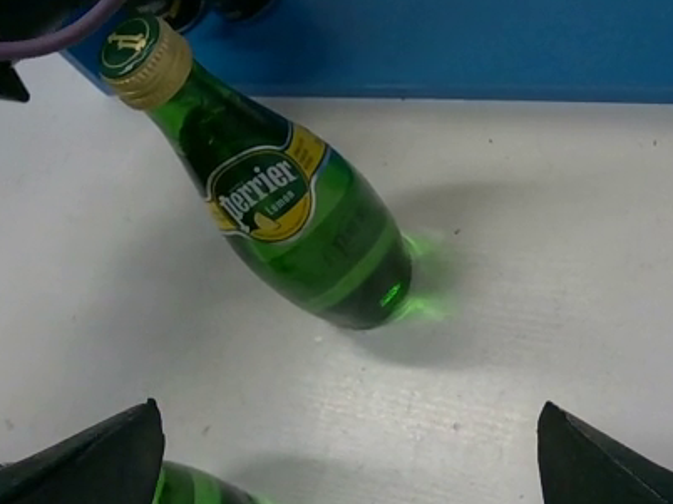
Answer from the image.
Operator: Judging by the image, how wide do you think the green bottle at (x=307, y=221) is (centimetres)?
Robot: about 4.8 cm
